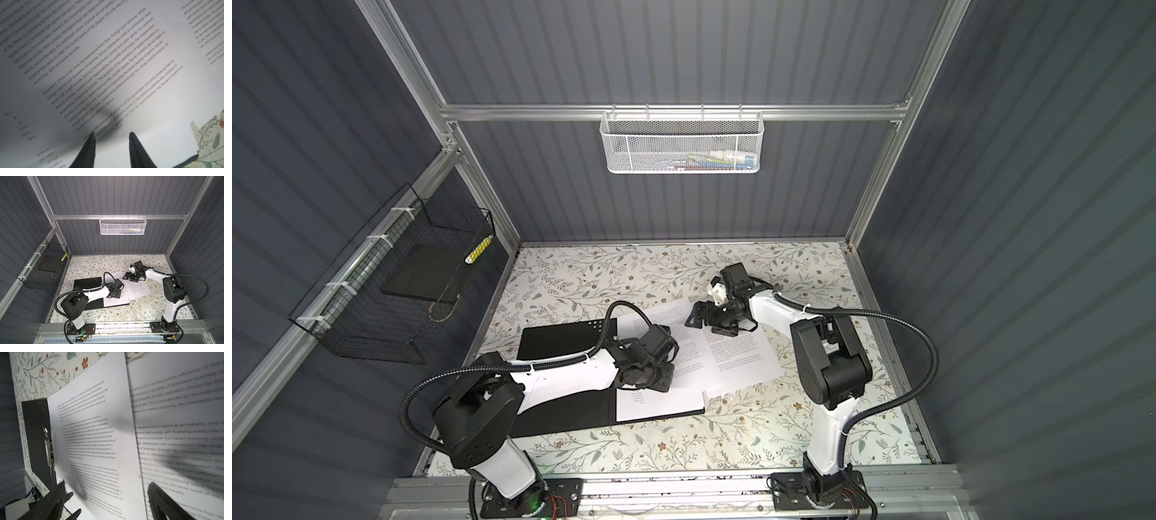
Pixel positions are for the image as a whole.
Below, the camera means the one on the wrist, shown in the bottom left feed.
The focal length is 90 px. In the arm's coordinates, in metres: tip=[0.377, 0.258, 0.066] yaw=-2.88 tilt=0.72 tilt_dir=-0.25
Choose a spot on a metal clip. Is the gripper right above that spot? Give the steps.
Metal clip: at (48, 450)
Where the gripper would land: (128, 466)
Offset right in the picture ≈ -0.219 m
Offset up in the picture ≈ -0.014 m (as if seen from straight overhead; perspective puts the point's pixel above the landing spot)
Picture right, in the arm's axes = (cos(yaw), sin(yaw)) = (cos(-2.88), sin(-2.88)) = (-0.966, -0.259)
Picture up, in the arm's axes = (-sin(yaw), cos(yaw)) = (0.259, -0.966)
Move = offset right · picture right + offset up · picture up = -0.219 · (-0.966, -0.259) + (-0.014) · (0.259, -0.966) = (0.208, 0.070) m
New position = tip + move = (0.377, 0.258) + (0.208, 0.070) = (0.585, 0.328) m
Distance to move = √(0.208² + 0.070²) = 0.219 m
Lined up (within 0.02 m)? 0.219 ≥ 0.02, so no
